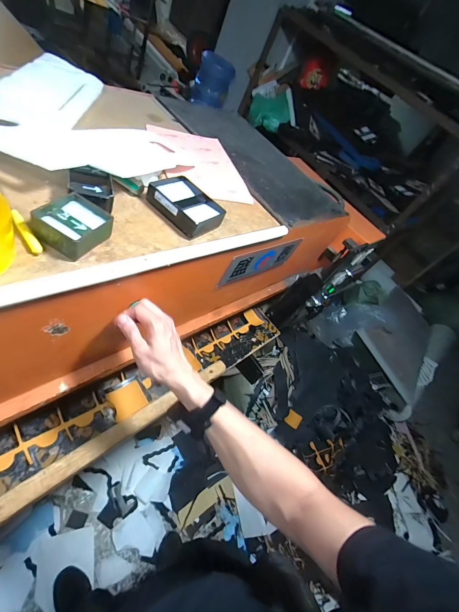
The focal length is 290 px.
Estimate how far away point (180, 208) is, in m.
0.49
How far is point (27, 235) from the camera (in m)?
0.35
